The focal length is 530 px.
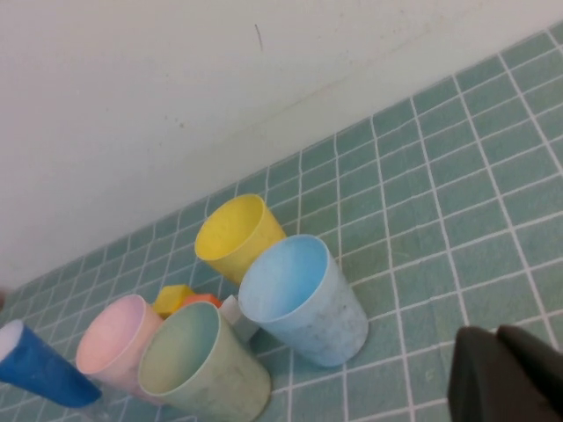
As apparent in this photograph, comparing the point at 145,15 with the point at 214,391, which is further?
the point at 145,15

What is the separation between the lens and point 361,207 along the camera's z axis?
21.21 inches

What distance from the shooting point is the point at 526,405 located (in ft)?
0.26

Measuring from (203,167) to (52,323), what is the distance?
1.004 feet

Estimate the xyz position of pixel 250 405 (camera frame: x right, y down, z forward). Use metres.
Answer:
(-0.019, 0.148, 0.420)

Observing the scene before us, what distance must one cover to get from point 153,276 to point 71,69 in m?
0.27

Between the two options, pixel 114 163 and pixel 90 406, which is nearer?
pixel 90 406

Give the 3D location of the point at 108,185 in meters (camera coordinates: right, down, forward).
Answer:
(-0.231, -0.046, 0.741)

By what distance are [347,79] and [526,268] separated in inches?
12.41

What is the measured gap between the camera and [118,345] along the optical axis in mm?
476

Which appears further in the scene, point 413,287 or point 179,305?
point 179,305

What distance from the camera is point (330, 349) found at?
0.40 metres

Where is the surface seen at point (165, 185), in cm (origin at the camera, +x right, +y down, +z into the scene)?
(-15.1, -4.6, 73.4)

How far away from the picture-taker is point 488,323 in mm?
378

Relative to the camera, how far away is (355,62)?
0.60 meters

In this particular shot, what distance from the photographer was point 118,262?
2.478ft

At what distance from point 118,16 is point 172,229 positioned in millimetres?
280

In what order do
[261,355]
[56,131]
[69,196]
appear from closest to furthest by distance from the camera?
[261,355] < [56,131] < [69,196]

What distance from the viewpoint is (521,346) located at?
3.94 inches

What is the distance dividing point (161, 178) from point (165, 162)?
30mm

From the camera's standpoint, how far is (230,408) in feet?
1.35

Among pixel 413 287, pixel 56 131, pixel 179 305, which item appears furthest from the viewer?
pixel 56 131
